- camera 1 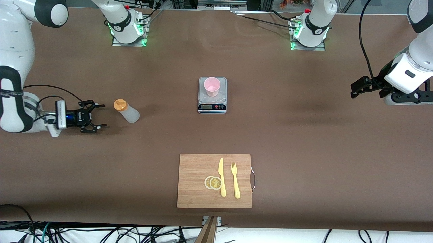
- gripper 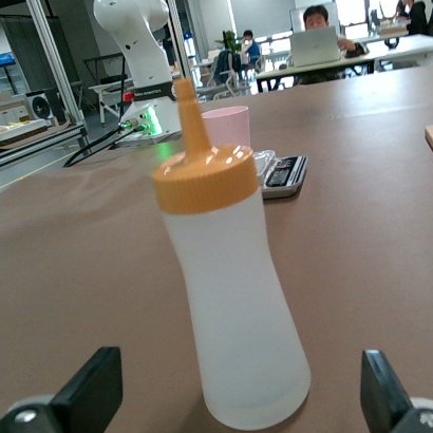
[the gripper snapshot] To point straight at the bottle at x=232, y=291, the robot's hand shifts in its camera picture up.
